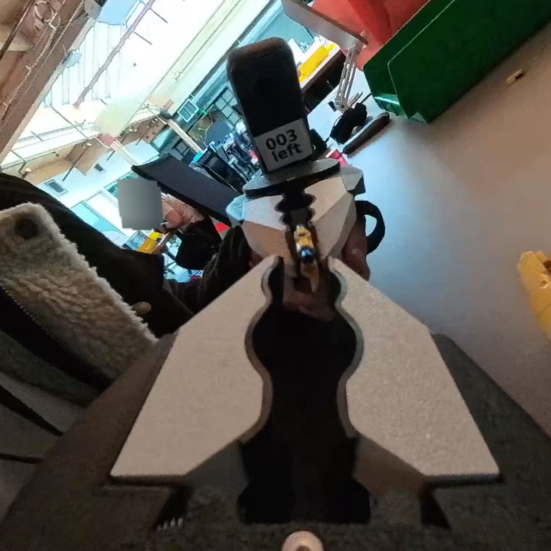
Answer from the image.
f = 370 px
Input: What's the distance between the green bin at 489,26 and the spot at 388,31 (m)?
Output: Approximately 0.597 metres
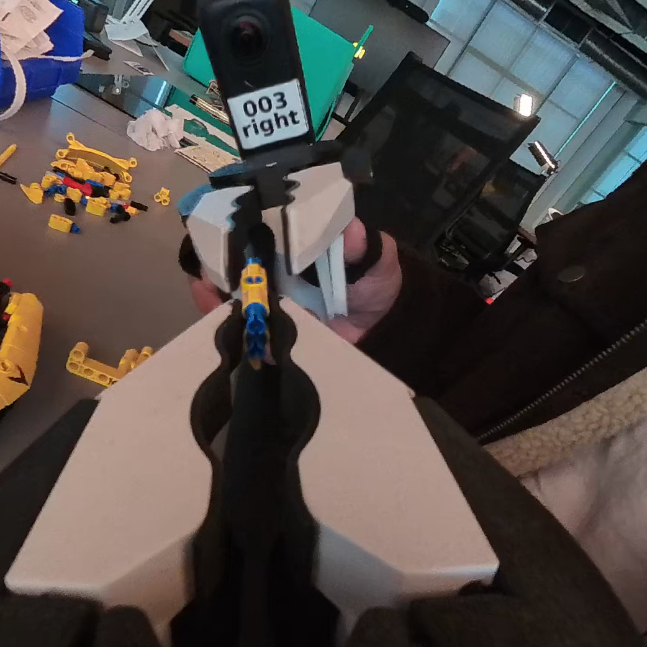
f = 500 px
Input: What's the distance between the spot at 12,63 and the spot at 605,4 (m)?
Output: Approximately 6.377 metres
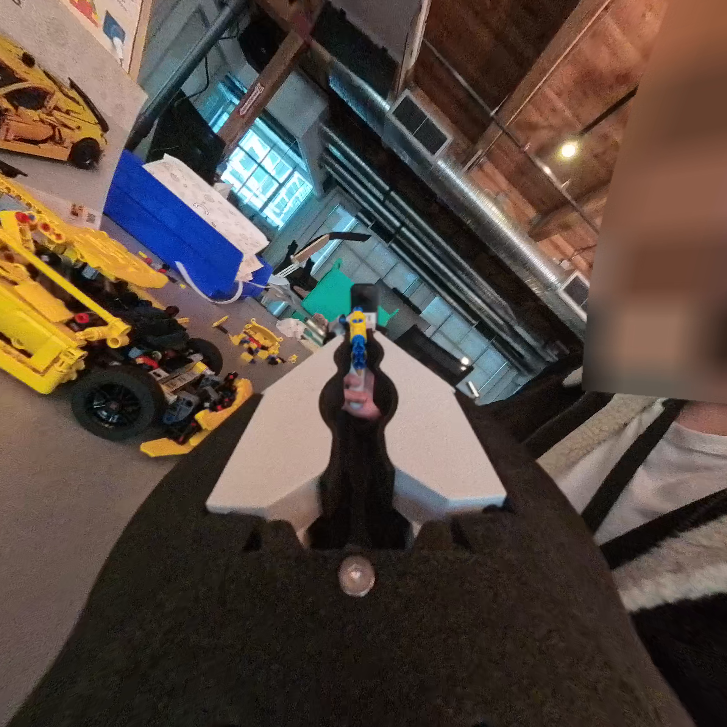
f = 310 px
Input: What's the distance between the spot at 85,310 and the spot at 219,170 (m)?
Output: Approximately 4.997 metres
